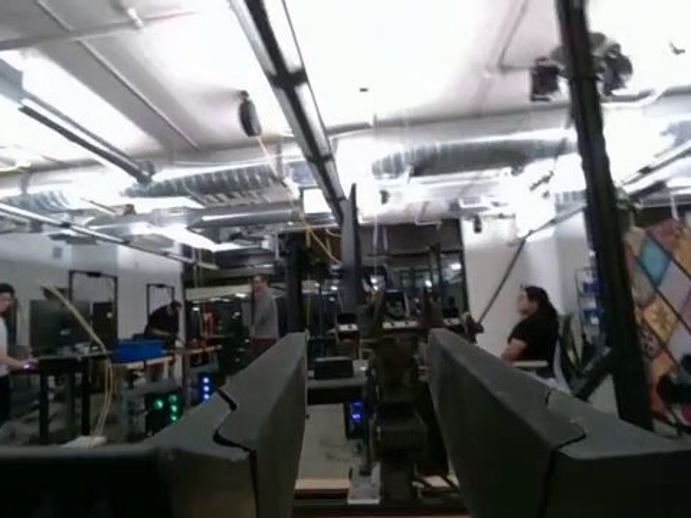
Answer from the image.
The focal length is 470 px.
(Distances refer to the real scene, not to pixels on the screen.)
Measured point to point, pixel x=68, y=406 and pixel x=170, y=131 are 2.7 m apart.
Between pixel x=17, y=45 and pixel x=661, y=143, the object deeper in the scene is pixel x=661, y=143.
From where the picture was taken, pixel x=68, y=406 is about 4.1 m away.
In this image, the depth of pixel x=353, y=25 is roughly 2.9 m.
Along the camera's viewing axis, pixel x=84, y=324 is 4.2 m out.
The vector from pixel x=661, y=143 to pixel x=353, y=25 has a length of 3.1 m.
